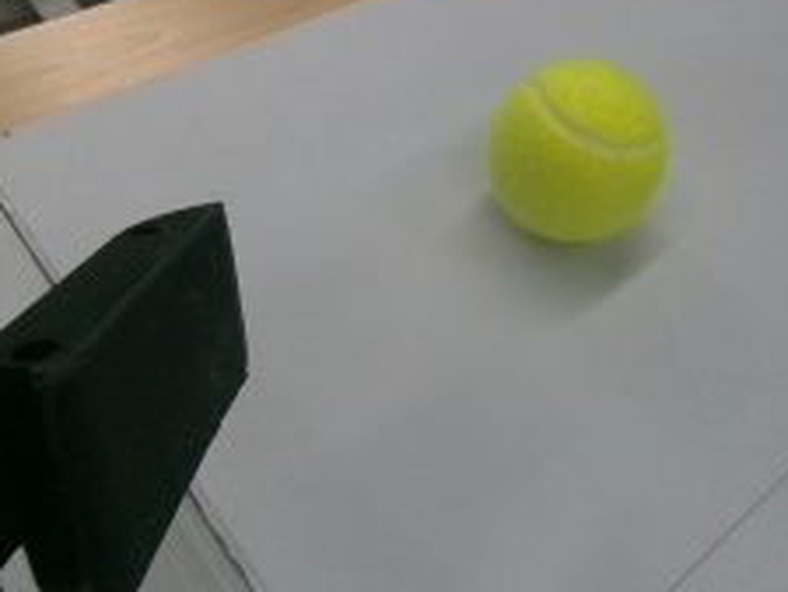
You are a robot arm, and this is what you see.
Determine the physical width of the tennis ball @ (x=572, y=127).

6.1 centimetres.

